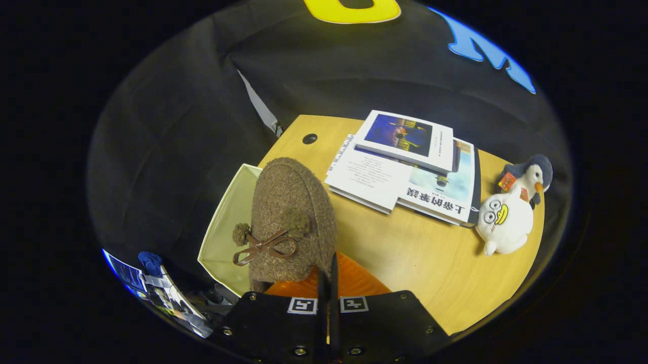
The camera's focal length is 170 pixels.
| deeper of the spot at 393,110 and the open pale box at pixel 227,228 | spot at 393,110 |
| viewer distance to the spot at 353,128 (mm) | 557 |
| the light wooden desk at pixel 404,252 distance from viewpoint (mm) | 321 |
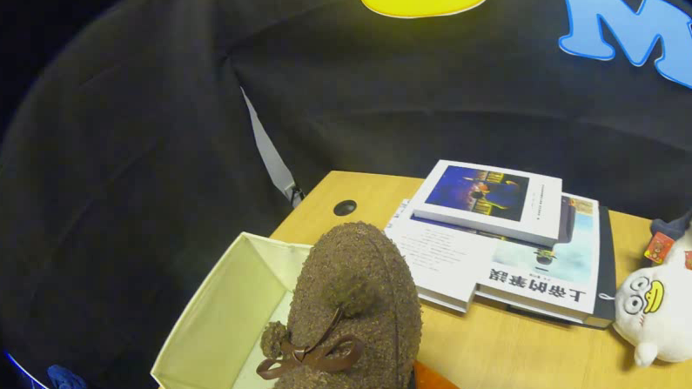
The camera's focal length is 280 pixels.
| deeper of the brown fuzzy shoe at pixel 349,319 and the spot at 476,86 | spot at 476,86 |
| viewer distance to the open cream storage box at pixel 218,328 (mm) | 351 |
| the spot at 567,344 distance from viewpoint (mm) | 247 |
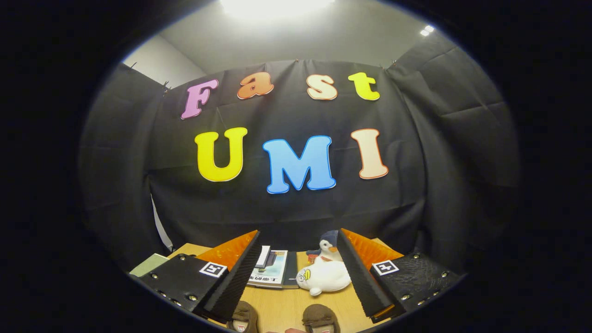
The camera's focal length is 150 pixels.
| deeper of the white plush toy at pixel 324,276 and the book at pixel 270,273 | book |
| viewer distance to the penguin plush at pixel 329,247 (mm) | 448 |
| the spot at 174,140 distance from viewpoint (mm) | 747 |
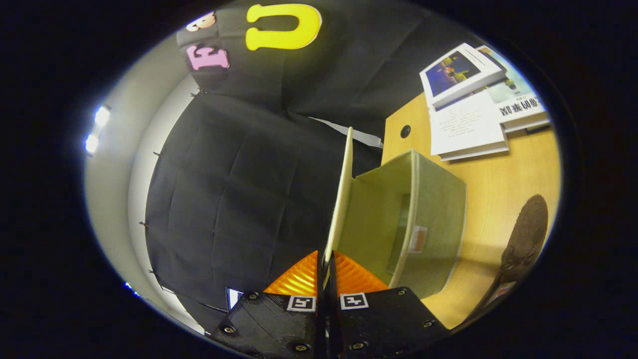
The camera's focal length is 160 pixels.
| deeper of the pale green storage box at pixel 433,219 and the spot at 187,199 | spot at 187,199 |
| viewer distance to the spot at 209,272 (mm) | 691 |
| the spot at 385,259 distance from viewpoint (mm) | 369 |
